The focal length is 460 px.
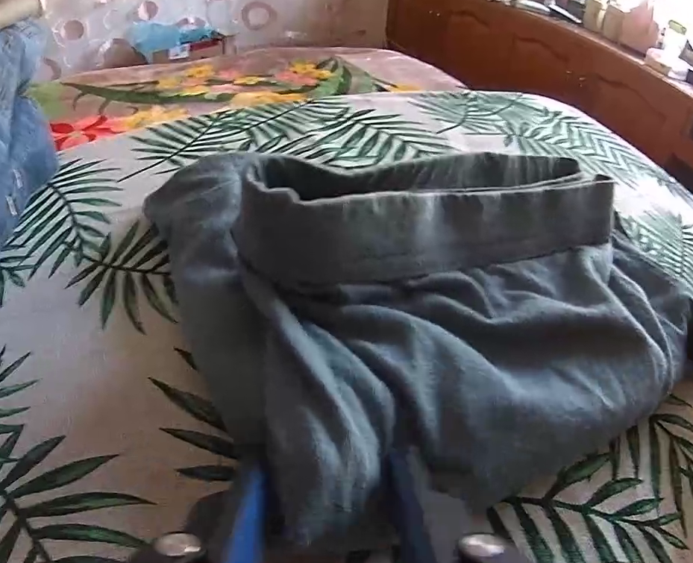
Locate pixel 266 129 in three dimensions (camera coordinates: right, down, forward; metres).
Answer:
(-0.051, -0.101, 0.289)

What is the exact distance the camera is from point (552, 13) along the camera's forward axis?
140.5cm

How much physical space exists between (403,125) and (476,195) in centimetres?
16.7

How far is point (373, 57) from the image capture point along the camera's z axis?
1306 millimetres

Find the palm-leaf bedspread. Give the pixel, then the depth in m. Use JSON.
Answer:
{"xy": [80, 443], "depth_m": 0.123}

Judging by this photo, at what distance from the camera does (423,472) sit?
9.9 cm

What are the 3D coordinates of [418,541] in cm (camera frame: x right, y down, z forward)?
(1.4, 4.7, 7.5)

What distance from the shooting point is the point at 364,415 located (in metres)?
0.11

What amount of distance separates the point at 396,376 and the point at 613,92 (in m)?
1.44

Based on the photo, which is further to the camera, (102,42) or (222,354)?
(102,42)

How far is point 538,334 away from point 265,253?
0.295 feet

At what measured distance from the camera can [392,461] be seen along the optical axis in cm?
10.6

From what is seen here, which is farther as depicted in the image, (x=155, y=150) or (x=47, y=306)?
(x=155, y=150)

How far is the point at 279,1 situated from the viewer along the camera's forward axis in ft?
5.57

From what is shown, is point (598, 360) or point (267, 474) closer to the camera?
point (267, 474)

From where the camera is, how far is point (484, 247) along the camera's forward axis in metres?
0.16

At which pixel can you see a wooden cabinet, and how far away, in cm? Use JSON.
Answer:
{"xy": [640, 100], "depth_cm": 108.1}

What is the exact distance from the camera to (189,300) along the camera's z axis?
0.492ft

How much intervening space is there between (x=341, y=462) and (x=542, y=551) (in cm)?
7.1
